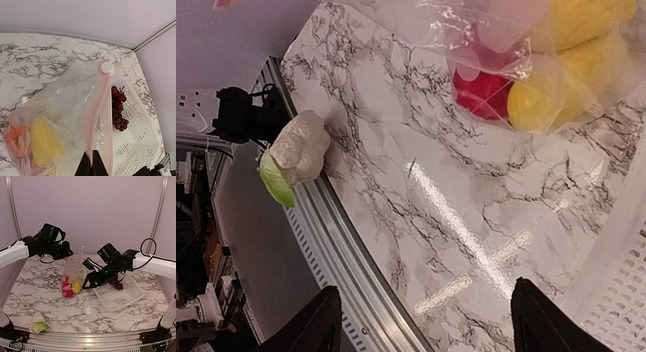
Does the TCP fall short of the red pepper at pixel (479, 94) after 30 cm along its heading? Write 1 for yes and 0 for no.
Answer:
0
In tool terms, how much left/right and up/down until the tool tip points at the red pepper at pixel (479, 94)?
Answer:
4.8 cm right, 4.3 cm up.
